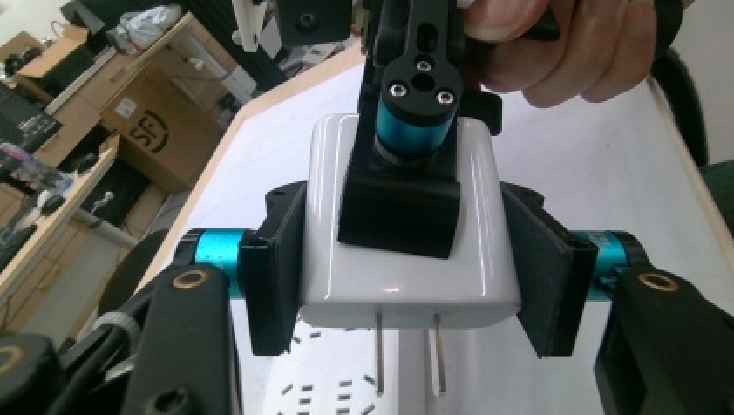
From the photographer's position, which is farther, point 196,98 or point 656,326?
point 196,98

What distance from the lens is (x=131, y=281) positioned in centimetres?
106.8

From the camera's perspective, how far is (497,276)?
0.087m

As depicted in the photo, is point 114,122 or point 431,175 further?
point 114,122

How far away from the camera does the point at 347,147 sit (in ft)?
0.338

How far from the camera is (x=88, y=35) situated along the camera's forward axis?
7.670ft

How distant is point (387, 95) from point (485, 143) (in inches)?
1.62

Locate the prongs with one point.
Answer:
[380, 356]

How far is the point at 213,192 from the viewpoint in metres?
0.512

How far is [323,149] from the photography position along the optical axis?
10.4 cm

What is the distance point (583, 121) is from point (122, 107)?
9.524 feet

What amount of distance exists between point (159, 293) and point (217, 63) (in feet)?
8.860

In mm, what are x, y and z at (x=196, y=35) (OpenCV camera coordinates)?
(-1090, -1096, 2398)

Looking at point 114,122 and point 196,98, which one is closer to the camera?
point 114,122

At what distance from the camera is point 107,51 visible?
2424mm

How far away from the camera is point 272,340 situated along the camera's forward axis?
0.265 feet

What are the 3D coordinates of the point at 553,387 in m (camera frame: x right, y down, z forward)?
(0.084, 0.081, 0.169)

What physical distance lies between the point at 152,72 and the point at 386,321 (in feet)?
10.397
